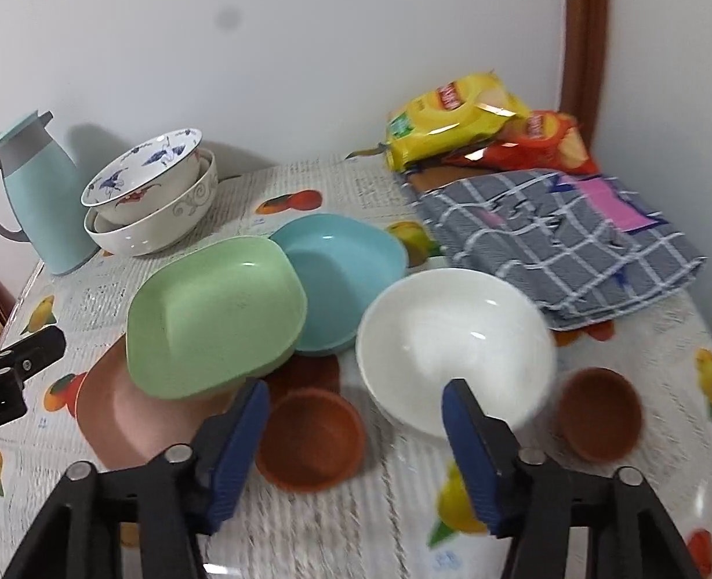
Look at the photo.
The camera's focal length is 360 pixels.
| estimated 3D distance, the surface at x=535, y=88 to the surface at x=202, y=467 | 66 cm |
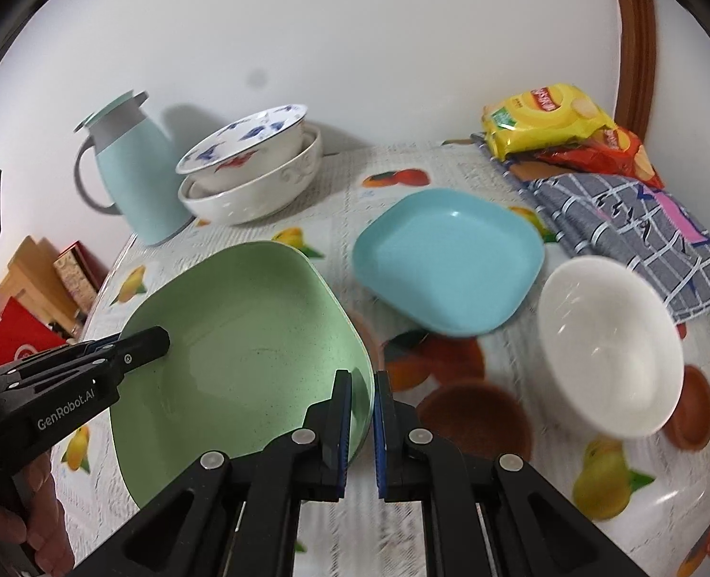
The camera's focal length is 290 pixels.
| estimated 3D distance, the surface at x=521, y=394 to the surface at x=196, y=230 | 42 cm |
